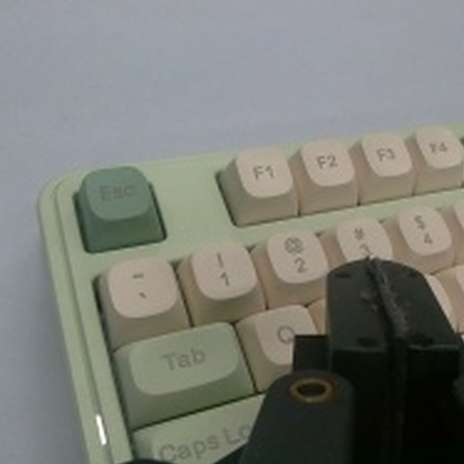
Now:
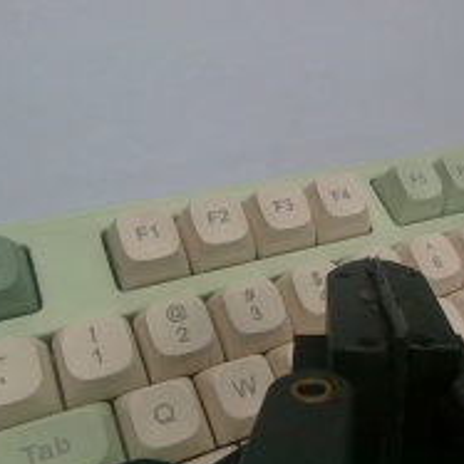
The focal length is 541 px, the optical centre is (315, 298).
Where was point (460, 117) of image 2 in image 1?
out of view
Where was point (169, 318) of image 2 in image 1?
[288, 250]
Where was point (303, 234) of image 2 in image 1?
[403, 183]
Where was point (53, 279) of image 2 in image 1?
[175, 212]
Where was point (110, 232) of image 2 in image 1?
[226, 172]
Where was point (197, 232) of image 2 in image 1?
[308, 174]
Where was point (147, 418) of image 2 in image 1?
[271, 337]
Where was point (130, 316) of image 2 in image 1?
[249, 247]
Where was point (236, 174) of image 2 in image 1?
[322, 135]
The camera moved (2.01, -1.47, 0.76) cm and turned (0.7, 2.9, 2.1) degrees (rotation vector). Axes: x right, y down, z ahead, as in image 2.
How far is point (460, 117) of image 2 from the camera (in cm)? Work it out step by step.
Same point in image 1: out of view, so can't triangulate
Depth by eye: about 26.8 cm
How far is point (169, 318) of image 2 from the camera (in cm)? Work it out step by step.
Same point in image 1: (288, 250)
Lens distortion: small
With the camera's turn undone = (288, 250) rotated by (-0.7, -2.9, -2.1) degrees = (259, 258)
Disparity in x = 259 - 169 = 90 px
Pixels from centre = 259 - 315 = -56 px
Depth = (focal length * move right - pixels from centre * move ahead) / disparity = (541 * 2.01 - (-56) * 0.76) / 90 = (1087.41 - (-42.56)) / 90 = 1129.97 / 90 = 12.6 cm
